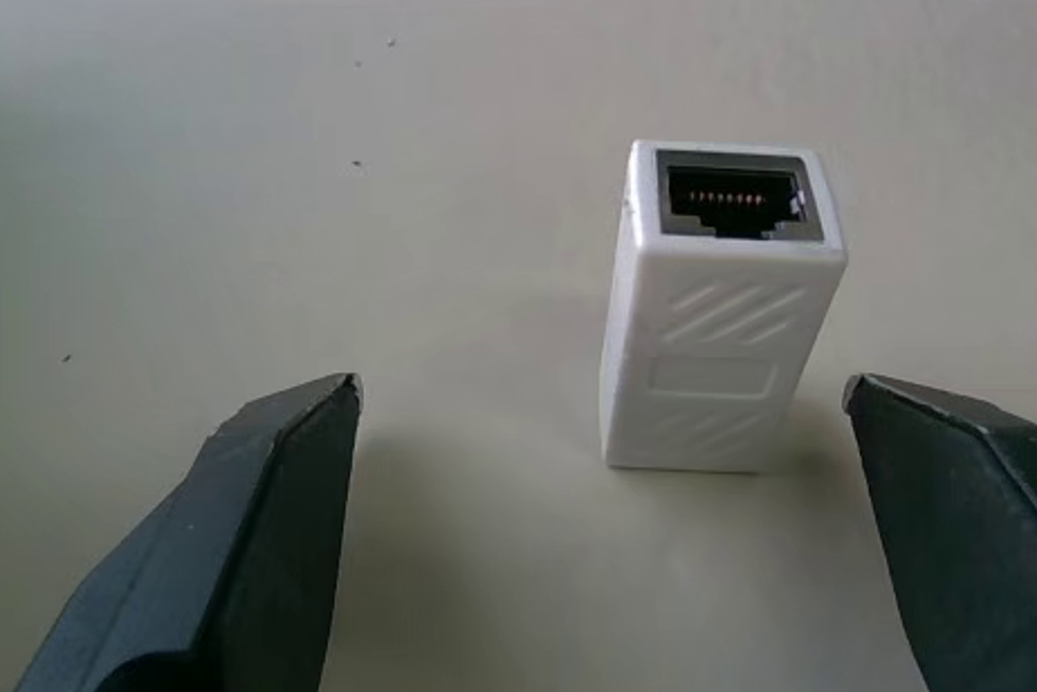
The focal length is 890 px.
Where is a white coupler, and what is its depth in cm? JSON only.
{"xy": [726, 302], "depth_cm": 9.1}
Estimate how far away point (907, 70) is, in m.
0.172
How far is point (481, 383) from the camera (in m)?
0.116
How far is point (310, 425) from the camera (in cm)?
8.1
